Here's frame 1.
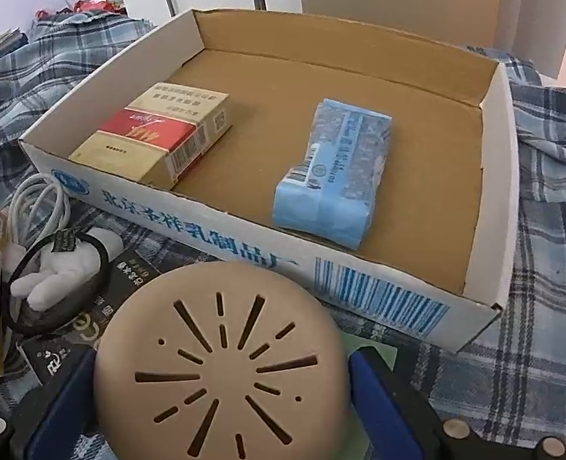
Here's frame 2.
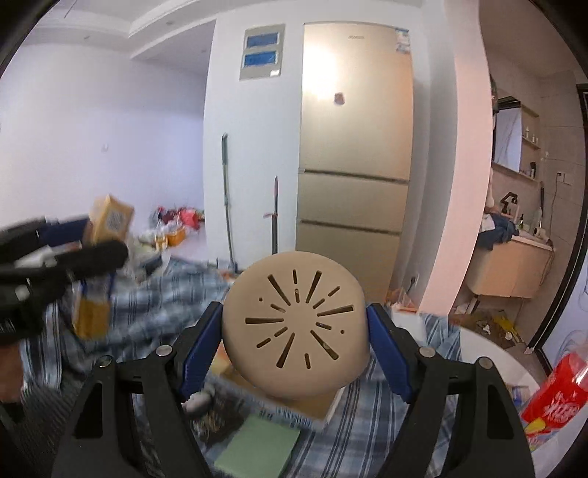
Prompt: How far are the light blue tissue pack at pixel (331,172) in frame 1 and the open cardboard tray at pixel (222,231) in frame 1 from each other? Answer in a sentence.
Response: Between the light blue tissue pack at pixel (331,172) in frame 1 and the open cardboard tray at pixel (222,231) in frame 1, the distance is 52 millimetres.

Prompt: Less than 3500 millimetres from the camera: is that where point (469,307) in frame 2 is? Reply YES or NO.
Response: YES

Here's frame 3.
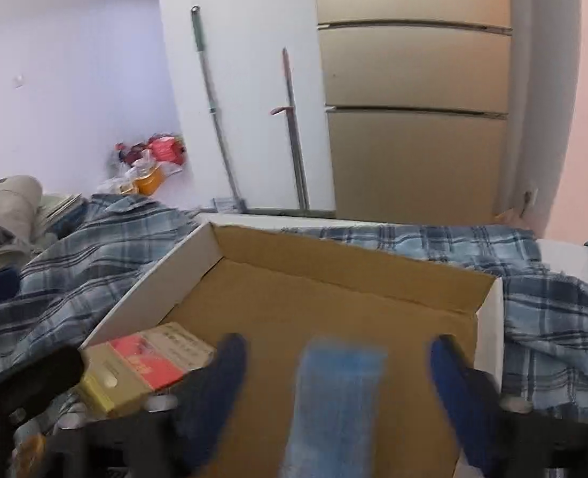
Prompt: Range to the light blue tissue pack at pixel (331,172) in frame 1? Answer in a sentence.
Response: The light blue tissue pack at pixel (331,172) in frame 1 sits 158 millimetres from the camera.

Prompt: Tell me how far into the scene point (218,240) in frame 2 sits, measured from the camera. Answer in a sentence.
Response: Point (218,240) in frame 2 appears at a camera distance of 1895 millimetres.

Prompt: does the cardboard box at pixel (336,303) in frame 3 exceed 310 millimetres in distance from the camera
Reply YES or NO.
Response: NO

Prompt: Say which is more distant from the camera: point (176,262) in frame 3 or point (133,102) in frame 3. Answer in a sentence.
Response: Of point (176,262) in frame 3 and point (133,102) in frame 3, the one with the larger depth is point (133,102) in frame 3.

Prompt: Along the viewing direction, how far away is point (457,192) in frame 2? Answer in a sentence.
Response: Relative to the camera, point (457,192) in frame 2 sits at a depth of 896 millimetres.

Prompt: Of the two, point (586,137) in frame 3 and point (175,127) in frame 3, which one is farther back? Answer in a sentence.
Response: Between point (586,137) in frame 3 and point (175,127) in frame 3, the object deeper in the scene is point (175,127) in frame 3.

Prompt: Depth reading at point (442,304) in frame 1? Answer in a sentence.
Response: Point (442,304) in frame 1 has a depth from the camera of 115 millimetres.

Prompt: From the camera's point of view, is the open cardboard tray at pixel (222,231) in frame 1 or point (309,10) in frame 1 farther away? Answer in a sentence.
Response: Looking at point (309,10) in frame 1 and the open cardboard tray at pixel (222,231) in frame 1, the one further back is point (309,10) in frame 1.

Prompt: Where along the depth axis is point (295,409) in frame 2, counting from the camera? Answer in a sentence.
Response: The range from the camera to point (295,409) in frame 2 is 242 millimetres.

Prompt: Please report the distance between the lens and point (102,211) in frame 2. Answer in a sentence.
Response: Seen from the camera, point (102,211) in frame 2 lies at a depth of 90 millimetres.

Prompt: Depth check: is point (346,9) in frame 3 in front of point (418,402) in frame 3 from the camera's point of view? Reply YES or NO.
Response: NO

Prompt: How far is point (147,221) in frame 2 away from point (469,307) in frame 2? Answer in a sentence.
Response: The actual distance between point (147,221) in frame 2 and point (469,307) in frame 2 is close to 3712 millimetres.

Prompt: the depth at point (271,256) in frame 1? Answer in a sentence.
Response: Along the camera's viewing axis, point (271,256) in frame 1 is 141 millimetres out.

